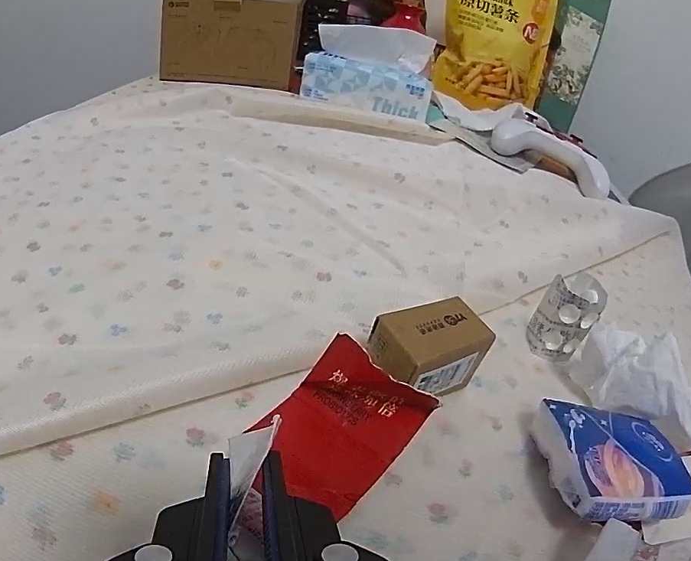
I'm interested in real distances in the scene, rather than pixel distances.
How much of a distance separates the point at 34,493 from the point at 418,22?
2.235 ft

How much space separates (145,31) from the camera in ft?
2.983

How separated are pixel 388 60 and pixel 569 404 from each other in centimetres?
43.2

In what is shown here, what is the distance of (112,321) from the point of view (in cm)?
17.9

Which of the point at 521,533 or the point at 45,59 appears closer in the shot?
the point at 521,533

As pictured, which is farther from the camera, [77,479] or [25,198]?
[25,198]

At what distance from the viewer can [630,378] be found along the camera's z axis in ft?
0.622

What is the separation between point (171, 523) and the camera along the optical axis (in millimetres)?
79

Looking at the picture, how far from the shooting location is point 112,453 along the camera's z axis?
0.436 ft

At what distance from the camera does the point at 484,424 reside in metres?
0.187

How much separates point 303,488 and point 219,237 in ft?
0.494

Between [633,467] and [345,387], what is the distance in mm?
122

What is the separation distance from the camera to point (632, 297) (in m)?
0.334

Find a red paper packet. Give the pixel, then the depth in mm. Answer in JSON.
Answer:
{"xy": [342, 428], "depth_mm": 160}

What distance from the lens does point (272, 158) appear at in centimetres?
34.5

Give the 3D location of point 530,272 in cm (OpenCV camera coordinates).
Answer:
(11.8, -0.8, 28.3)

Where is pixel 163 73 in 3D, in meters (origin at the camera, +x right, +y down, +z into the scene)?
(-0.206, -0.261, 0.507)
